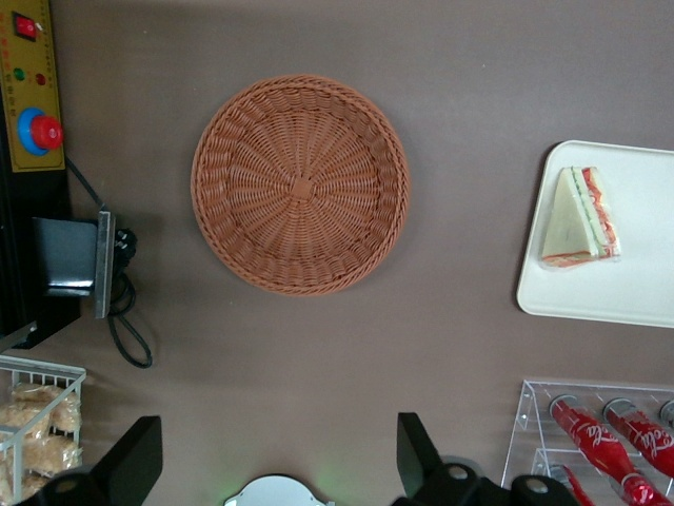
Report the depth value at the tray at pixel (632, 286). I need it in inches. Leave out the unit. -> 24.8
Which of the two, the surface at (578, 240) or the surface at (352, 412), is further from the camera? -> surface at (352, 412)
How far back from the lens is the surface at (133, 409), in inches? Leave out the unit. -> 27.2
What's the depth to the surface at (331, 323), in inches? Leave out the unit. -> 25.6
How much is the distance from the tray at pixel (632, 286) to the surface at (635, 76), in inches? Leave out the unit. -> 12.0
Could you work out the distance between the surface at (519, 116) and the surface at (352, 412), in inches? Leave out the unit. -> 20.8
